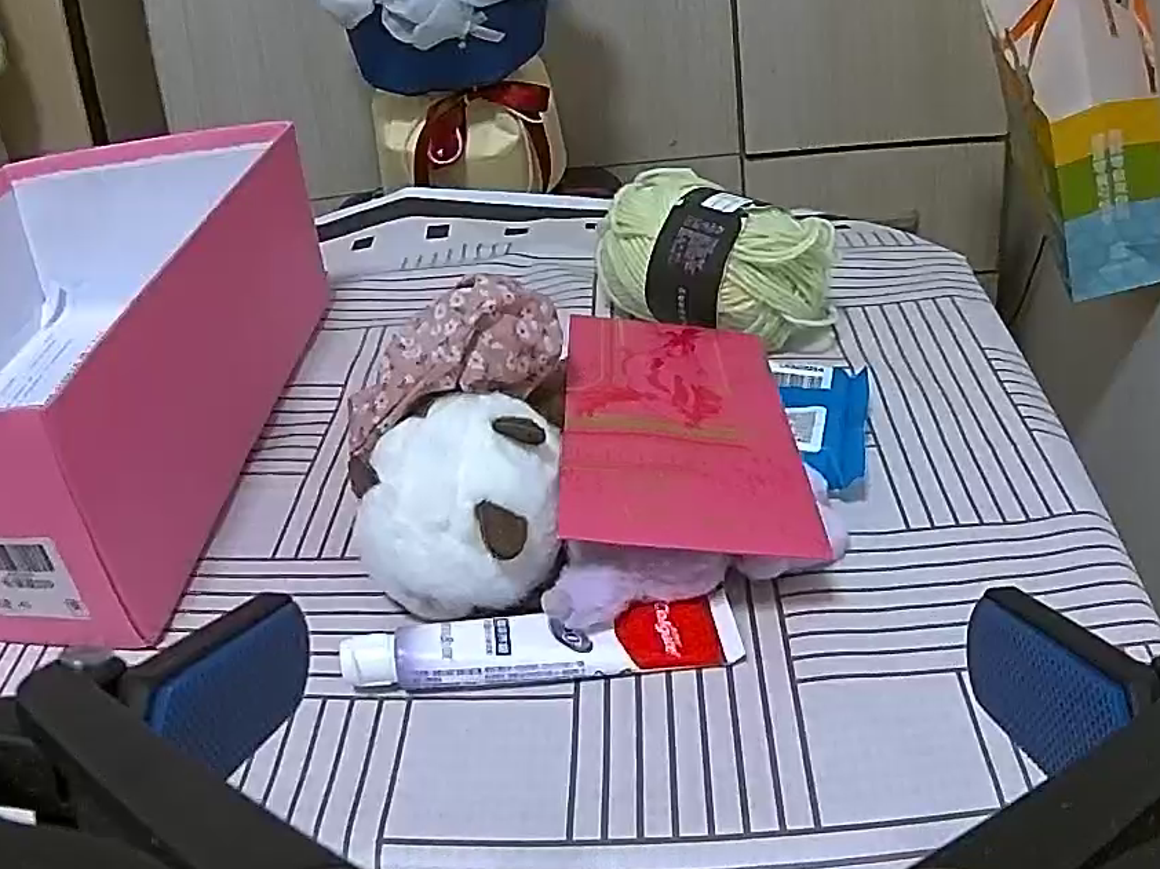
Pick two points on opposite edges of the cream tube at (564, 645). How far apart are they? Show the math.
Physical size ≈ 13.5 cm
Edges: (341, 670), (737, 627)
Size in pixels = √((737 − 341)² + (670 − 627)²) = 398 px
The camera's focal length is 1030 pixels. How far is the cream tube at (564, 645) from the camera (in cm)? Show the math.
Depth = focal length × physical size / size in pixels = 1030 × 13.5 / 398 = 34.9 cm
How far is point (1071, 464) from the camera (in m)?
0.423
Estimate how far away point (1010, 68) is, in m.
0.836
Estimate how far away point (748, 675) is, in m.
0.330
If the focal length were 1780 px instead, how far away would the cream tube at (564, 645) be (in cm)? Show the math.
Depth = focal length × physical size / size in pixels = 1780 × 13.5 / 398 = 60.4 cm
